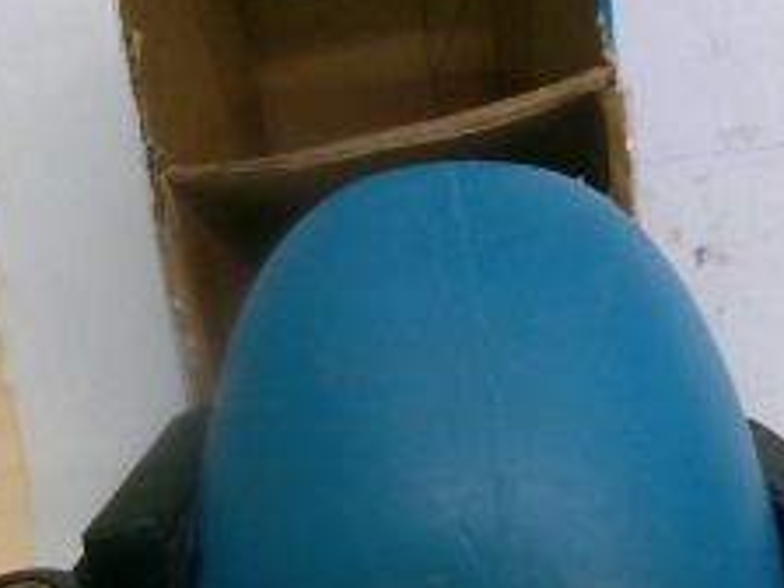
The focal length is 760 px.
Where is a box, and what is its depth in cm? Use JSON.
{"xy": [316, 82], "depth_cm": 30.9}
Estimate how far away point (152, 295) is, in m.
0.335
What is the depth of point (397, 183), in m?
0.092
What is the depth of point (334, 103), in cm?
31.0
